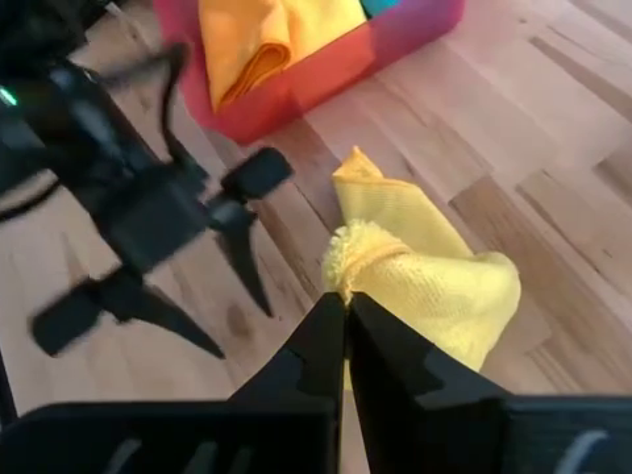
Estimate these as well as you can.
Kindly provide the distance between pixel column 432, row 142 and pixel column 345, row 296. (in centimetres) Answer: 26.4 cm
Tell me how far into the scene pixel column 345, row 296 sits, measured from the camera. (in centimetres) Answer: 11.6 cm
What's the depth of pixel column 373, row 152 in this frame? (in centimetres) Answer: 36.3 cm
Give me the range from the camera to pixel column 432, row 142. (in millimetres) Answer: 348 mm
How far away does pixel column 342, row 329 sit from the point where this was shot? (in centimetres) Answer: 8.4 cm
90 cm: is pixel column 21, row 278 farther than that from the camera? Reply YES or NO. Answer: NO
